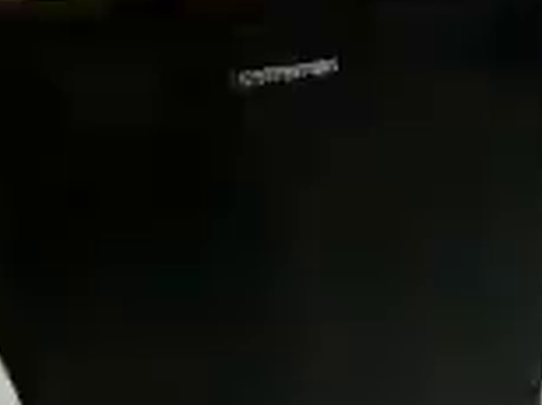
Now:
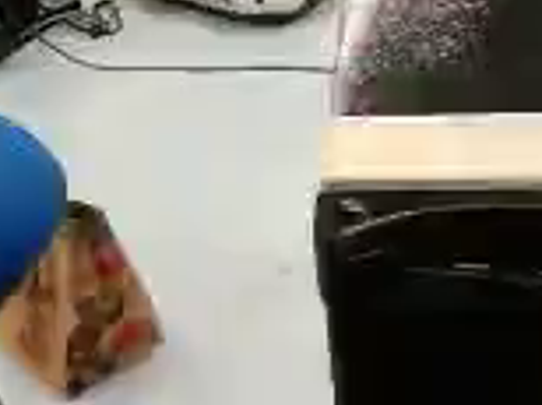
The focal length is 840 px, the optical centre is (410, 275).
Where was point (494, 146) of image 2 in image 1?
out of view
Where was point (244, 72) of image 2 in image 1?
out of view
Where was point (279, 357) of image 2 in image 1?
hidden
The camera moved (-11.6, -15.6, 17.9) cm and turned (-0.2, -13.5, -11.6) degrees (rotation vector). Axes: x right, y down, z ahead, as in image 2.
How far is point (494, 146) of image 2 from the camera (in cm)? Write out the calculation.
Match in image 1: out of view, so can't triangulate
Depth ~ 33.7 cm
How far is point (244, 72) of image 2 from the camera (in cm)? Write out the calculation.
Match in image 1: out of view, so can't triangulate
Depth ~ 201.1 cm
